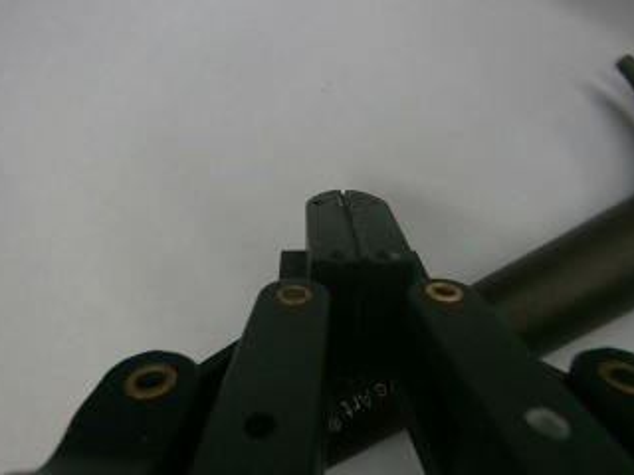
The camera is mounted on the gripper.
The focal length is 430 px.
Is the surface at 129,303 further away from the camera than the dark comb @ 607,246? Yes.
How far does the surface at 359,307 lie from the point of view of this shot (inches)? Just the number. 3.0
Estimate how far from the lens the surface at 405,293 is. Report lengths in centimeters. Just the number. 7.6
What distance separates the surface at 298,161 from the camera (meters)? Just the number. 0.121
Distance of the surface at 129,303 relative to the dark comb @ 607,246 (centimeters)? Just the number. 12.3
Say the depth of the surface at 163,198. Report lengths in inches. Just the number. 5.2
